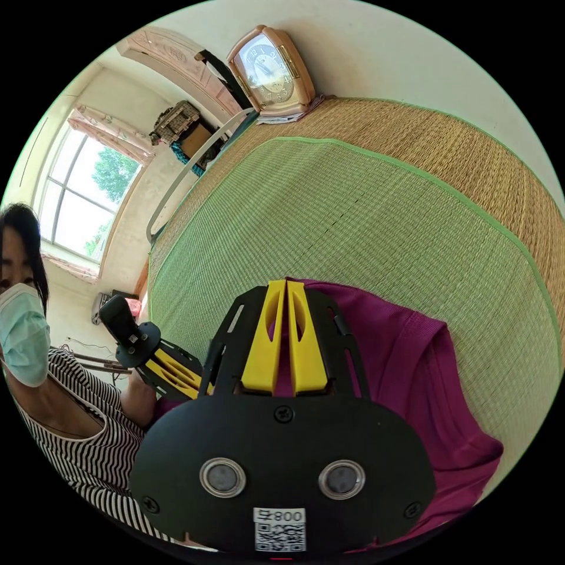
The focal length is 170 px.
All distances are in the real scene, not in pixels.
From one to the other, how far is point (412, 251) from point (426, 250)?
0.057 ft

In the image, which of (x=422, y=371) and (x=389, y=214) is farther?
(x=389, y=214)

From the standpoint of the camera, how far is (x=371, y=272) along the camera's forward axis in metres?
0.178

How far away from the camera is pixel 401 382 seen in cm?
12.3

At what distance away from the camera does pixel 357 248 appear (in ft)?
0.633

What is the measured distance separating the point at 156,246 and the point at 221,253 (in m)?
0.690

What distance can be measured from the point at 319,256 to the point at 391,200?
0.426 feet

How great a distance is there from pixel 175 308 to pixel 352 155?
56.2 cm

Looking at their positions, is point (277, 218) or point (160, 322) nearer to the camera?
point (277, 218)

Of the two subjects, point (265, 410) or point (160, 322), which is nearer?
point (265, 410)

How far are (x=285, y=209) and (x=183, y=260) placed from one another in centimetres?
38.0

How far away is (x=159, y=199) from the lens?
203.3cm

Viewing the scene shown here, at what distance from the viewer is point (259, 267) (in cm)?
27.7

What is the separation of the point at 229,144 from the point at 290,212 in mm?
733

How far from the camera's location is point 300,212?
0.852ft

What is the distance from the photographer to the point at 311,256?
227 millimetres

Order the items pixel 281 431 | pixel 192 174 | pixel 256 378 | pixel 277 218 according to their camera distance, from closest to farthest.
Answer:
pixel 281 431, pixel 256 378, pixel 277 218, pixel 192 174

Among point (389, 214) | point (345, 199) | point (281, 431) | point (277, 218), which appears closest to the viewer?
point (281, 431)

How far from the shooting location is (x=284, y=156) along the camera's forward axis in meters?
0.333

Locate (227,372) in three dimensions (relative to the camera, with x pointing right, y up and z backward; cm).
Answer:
(-2.4, -3.6, -6.1)

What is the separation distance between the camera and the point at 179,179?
618 millimetres

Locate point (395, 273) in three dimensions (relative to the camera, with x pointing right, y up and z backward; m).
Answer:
(0.125, 0.015, -0.162)

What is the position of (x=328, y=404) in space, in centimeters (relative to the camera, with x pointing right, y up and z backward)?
(1.5, -4.0, -4.7)
